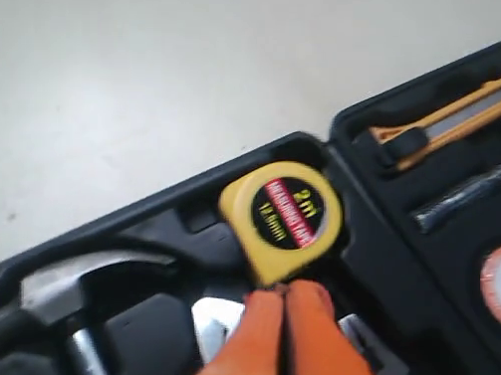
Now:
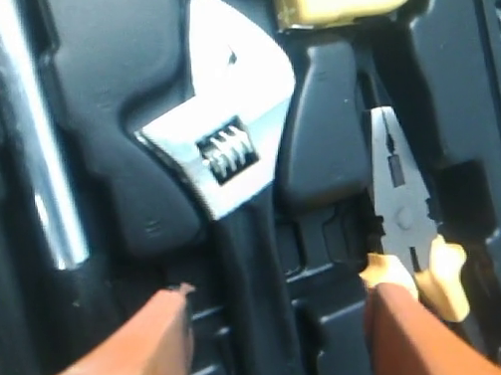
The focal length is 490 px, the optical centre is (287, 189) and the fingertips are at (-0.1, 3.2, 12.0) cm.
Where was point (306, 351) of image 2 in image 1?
out of view
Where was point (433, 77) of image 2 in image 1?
[371, 284]
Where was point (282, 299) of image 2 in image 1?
out of view
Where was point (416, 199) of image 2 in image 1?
out of view
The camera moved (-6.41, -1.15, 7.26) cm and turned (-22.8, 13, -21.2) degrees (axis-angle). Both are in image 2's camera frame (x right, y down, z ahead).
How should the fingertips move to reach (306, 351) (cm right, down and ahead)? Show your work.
In image 1: out of view, so can't triangulate
Depth by eye ≈ 15.1 cm
Right of the camera = (x - centre x) · depth / focal length = (306 - 287) · 15.1 / 490 = 0.6 cm
Down from the camera = (y - centre y) · depth / focal length = (351 - 189) · 15.1 / 490 = 5.0 cm
From the fingertips = (right, down, depth) - fingertips = (0.6, 5.0, 15.1) - (-0.1, 3.2, 12.0) = (0.7, 1.8, 3.1) cm
Between the fingers? no
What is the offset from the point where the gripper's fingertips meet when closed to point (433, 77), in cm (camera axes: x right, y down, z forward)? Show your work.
In image 1: (371, 284)
Lens distortion: small
Corrected for the turn = (371, 284) rotated by (22.8, -13, 21.2) degrees = (257, 93)
Parallax in x = 257 - 433 = -176 px
Pixels from centre = 257 - 287 = -30 px
Depth = (focal length · move right - pixels from centre · move ahead) / parallax = (490 · (-6.41) - (-30) · 7.26) / (-176) = (-3140.9 - (-217.8)) / (-176) = -2923.1 / (-176) = 16.6 cm
Right of the camera = (x - centre x) · depth / focal length = (433 - 287) · 16.6 / 490 = 4.9 cm
Down from the camera = (y - centre y) · depth / focal length = (77 - 189) · 16.6 / 490 = -3.8 cm
From the fingertips = (right, down, depth) - fingertips = (4.9, -3.8, 16.6) - (-0.1, 3.2, 12.0) = (5.0, -7.0, 4.6) cm
Between the fingers? no
